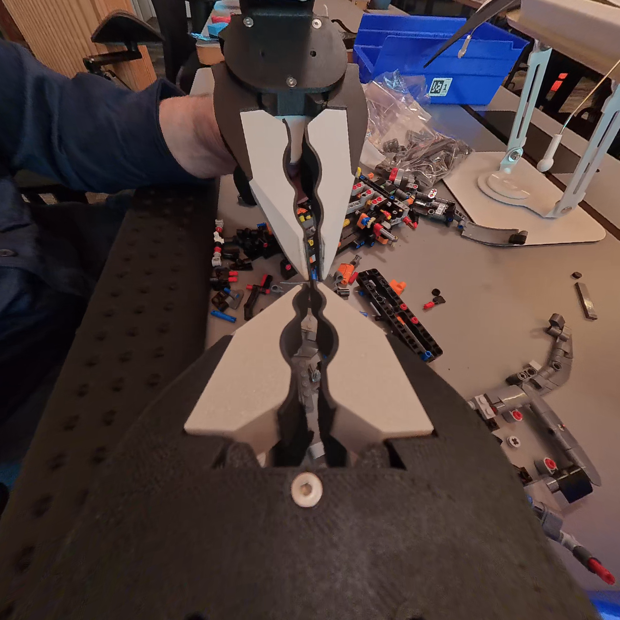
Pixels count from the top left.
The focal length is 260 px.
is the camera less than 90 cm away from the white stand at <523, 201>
yes

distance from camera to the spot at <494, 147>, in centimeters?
Roughly 46.4 cm from the viewpoint.

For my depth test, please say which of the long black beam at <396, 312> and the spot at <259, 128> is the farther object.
The long black beam at <396, 312>, by depth.

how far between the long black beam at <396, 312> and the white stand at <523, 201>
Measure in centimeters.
Straight line: 28.7 cm.

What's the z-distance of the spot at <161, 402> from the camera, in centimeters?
It's 7.1 cm away.

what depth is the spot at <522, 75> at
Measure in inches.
About 73.7 in.

